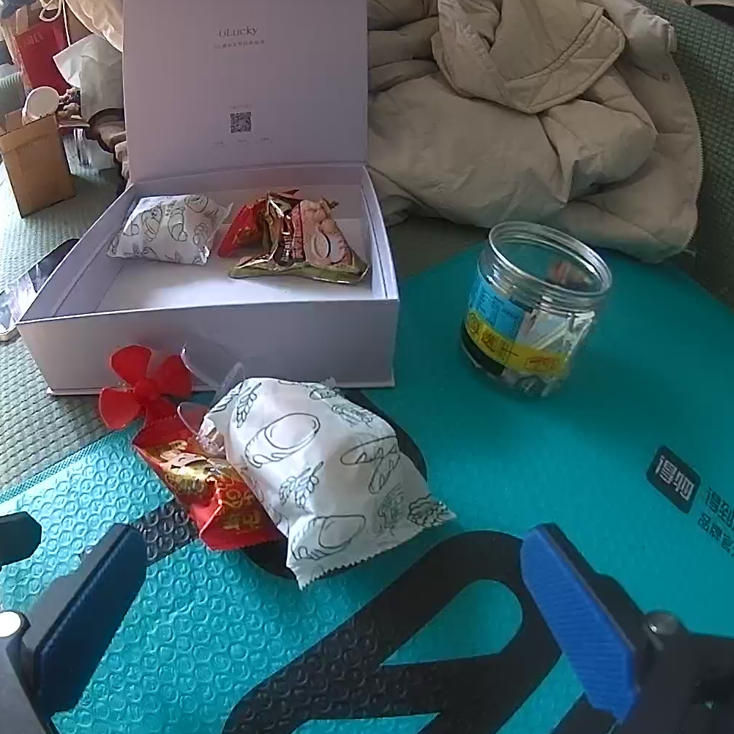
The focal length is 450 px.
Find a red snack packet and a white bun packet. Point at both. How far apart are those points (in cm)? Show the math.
Red snack packet: at (229, 517), depth ≈ 17.6 cm
White bun packet: at (327, 468), depth ≈ 15.9 cm
Difference across the image ≈ 4.7 cm
Depth difference = 17.6 - 15.9 = 1.7 cm
Straight-line distance = √(difference across the image² + depth difference²) = √(4.7² + 1.7²) = 5.0 cm
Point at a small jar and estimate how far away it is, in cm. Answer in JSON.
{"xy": [542, 286], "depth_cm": 20.0}
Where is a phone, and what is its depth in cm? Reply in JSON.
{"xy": [6, 309], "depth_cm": 31.2}
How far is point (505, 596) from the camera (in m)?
0.177
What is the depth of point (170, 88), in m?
0.314
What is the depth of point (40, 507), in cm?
19.6
